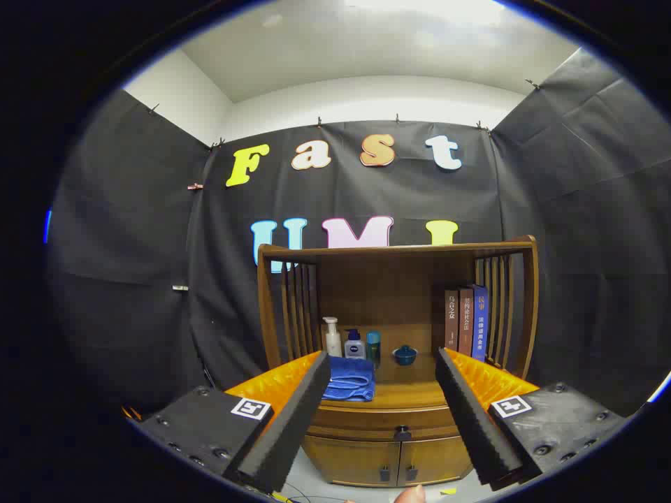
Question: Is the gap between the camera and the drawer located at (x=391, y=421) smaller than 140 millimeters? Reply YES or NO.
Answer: NO

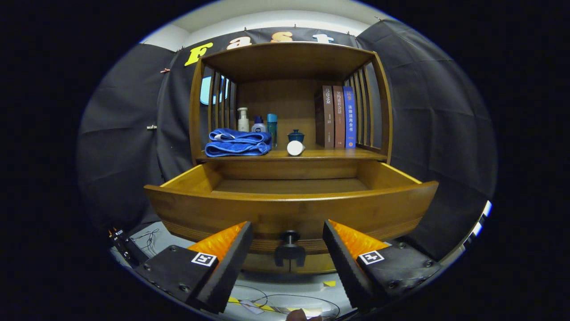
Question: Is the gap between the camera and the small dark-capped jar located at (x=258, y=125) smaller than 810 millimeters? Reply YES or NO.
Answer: YES

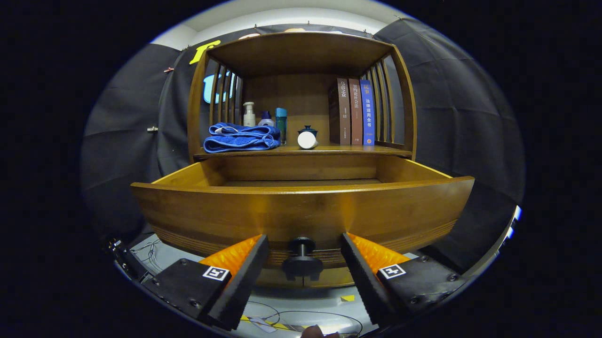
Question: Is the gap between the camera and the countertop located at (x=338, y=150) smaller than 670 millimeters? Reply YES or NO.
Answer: YES

